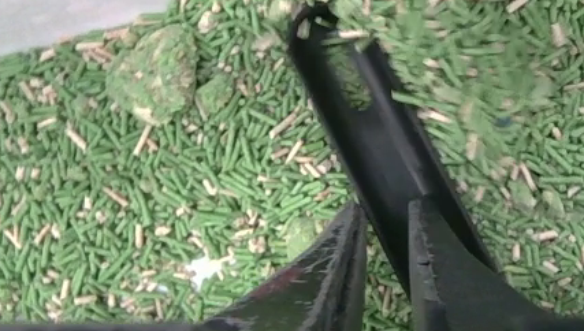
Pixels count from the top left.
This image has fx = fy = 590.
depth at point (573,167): 0.140 metres
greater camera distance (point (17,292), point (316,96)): Point (17,292)
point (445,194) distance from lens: 0.144 metres
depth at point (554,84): 0.139 metres
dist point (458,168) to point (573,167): 0.029 metres
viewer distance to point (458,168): 0.146 metres
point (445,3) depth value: 0.139 metres
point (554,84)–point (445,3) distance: 0.034 metres
